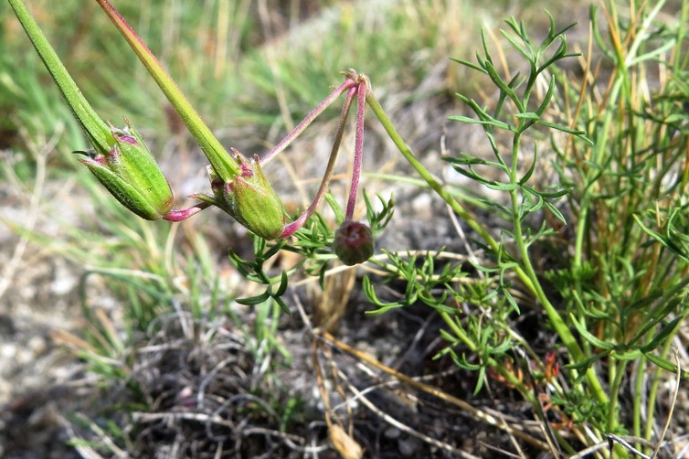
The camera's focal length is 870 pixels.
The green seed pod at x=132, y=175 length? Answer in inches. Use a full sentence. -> The length of the green seed pod at x=132, y=175 is about 0.4 inches.
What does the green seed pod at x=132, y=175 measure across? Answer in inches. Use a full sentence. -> A gripper closing on the green seed pod at x=132, y=175 needs an opening of about 0.2 inches.
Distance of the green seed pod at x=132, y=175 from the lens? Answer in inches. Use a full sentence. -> Seen from the camera, the green seed pod at x=132, y=175 lies at a depth of 3.5 inches.
